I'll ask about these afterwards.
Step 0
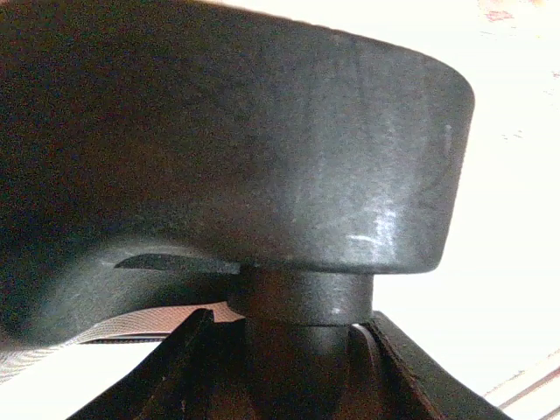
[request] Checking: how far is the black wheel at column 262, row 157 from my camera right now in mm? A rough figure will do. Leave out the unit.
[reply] 61
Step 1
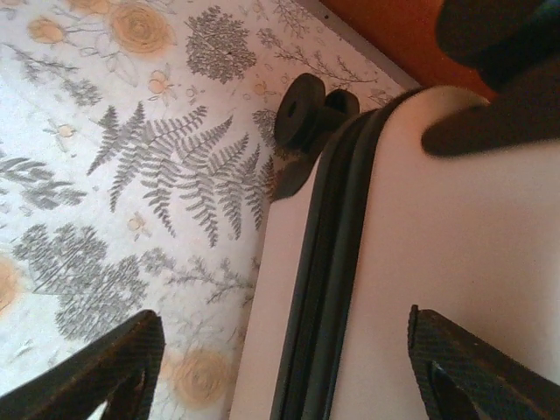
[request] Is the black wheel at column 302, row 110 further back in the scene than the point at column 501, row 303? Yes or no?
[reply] yes
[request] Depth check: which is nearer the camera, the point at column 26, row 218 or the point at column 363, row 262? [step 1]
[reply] point at column 363, row 262
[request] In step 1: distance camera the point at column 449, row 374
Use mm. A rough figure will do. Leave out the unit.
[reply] 74
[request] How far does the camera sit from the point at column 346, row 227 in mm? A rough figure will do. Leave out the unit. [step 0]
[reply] 65
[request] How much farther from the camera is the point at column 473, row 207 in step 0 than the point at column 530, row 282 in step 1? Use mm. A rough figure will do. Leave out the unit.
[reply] 209
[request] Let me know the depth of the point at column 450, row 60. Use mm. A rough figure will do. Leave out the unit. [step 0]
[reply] 293
